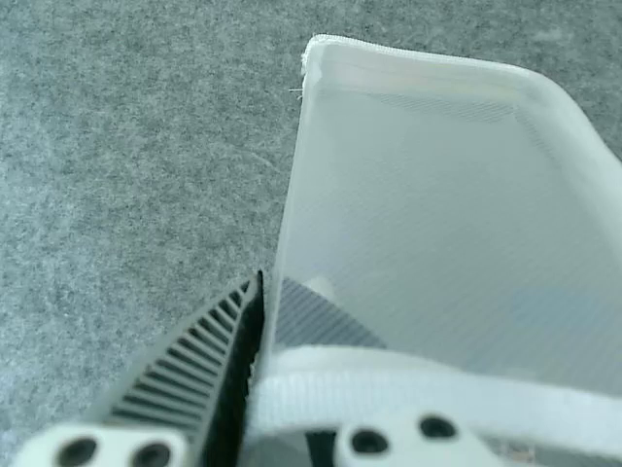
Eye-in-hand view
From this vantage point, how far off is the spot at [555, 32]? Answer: around 10 in
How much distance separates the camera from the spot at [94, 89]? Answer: around 9 in
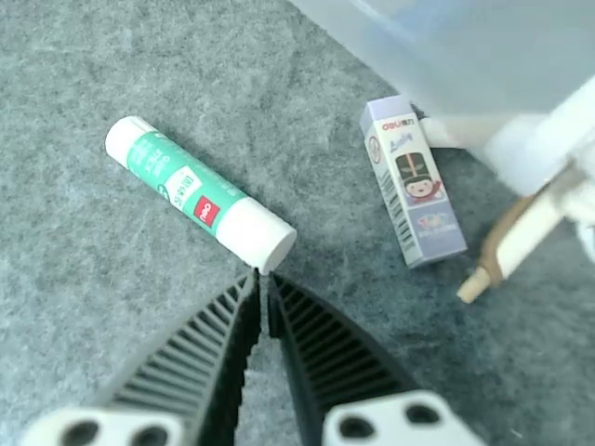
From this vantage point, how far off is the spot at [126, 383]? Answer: around 3 in
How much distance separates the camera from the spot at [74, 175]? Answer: around 7 in
